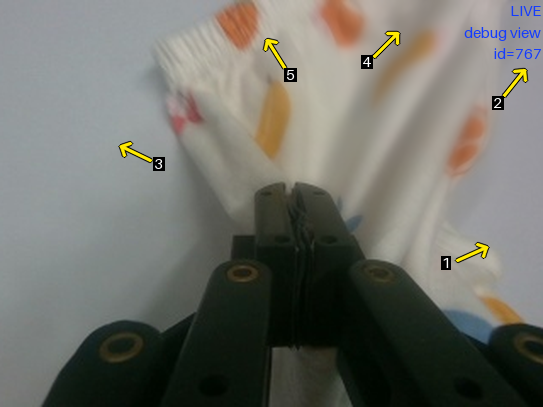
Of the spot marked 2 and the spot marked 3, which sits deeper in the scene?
The spot marked 2 is further away.
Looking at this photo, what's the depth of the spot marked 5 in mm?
Its depth is about 163 millimetres.
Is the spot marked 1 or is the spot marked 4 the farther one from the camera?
The spot marked 4, it's more distant.
